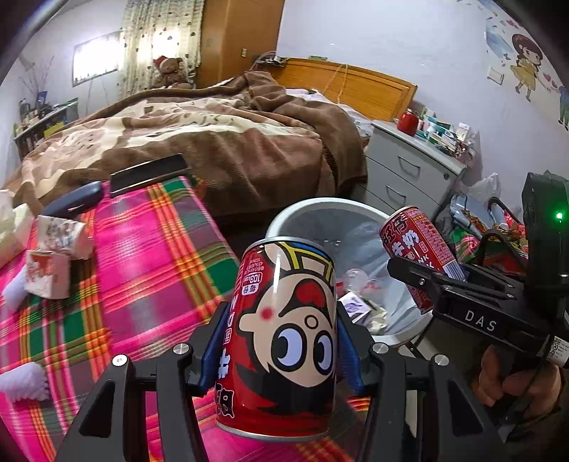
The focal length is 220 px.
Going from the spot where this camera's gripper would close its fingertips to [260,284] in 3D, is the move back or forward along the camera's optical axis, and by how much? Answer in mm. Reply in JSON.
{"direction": "back", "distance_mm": 41}

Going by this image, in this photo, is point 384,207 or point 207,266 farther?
point 384,207

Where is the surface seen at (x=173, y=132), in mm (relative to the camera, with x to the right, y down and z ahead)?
(-355, -382, 576)

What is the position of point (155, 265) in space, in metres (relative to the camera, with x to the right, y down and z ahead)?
(-0.141, 0.018, 0.214)

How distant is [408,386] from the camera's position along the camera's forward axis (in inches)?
2.34

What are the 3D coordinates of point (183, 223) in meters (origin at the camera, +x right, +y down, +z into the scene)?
(-0.129, -0.034, 0.265)

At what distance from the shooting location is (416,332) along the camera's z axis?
19.0 centimetres

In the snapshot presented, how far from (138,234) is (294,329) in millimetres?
256

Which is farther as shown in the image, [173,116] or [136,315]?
[173,116]

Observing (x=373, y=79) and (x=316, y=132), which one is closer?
(x=316, y=132)

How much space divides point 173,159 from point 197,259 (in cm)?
25.6

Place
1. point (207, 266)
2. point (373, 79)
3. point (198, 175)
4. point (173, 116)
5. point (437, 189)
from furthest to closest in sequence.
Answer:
point (373, 79) → point (173, 116) → point (437, 189) → point (198, 175) → point (207, 266)

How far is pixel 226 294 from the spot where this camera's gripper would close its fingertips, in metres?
0.094

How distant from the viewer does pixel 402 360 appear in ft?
0.211

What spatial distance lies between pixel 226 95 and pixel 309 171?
3.317ft

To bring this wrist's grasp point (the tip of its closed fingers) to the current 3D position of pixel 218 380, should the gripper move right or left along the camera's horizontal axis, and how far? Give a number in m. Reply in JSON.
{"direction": "left", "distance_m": 0.026}

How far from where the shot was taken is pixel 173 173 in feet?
1.098

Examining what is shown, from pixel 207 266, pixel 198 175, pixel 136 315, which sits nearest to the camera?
pixel 136 315

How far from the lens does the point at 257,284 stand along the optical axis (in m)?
0.090

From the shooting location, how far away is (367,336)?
8.2 centimetres

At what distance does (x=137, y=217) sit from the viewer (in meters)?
0.260

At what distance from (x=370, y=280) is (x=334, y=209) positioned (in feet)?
0.437

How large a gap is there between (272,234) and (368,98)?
121.2 centimetres

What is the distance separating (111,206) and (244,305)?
32.5 cm

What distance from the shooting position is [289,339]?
7.5 cm

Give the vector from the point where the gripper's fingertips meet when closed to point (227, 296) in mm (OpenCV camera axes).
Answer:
(-53, 11, 75)

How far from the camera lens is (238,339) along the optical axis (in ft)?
0.262
